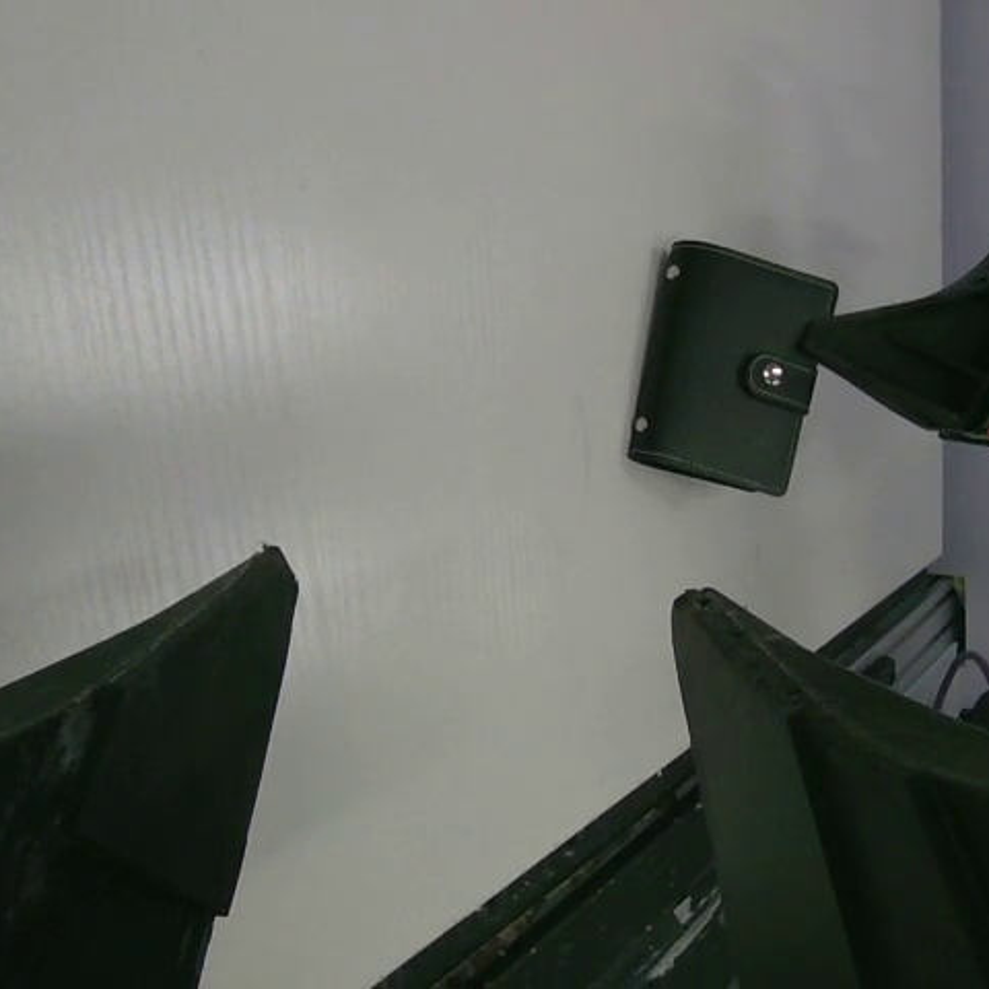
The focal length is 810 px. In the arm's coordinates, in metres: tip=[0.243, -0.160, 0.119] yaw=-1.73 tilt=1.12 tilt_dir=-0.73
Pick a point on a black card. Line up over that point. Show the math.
Black card: pixel (726, 371)
Where the gripper would land: (205, 570)
Error right in the image ~ 0.232 m
Error up in the image ~ 0.076 m
Image right, in the arm's axes = (cos(yaw), sin(yaw)) = (cos(-1.73), sin(-1.73)) = (-0.159, -0.987)
Image up, in the arm's axes = (-sin(yaw), cos(yaw)) = (0.987, -0.159)
Move = error right * image right + error up * image up = 0.232 * (-0.159, -0.987) + 0.076 * (0.987, -0.159) = (0.038, -0.241) m
New position = tip + move = (0.243, -0.160) + (0.038, -0.241) = (0.281, -0.401) m
Length of the move = sqrt(0.038**2 + (-0.241)**2) = 0.244 m
Lined up before moving (within 0.02 m)? 0.244 >= 0.02, so no
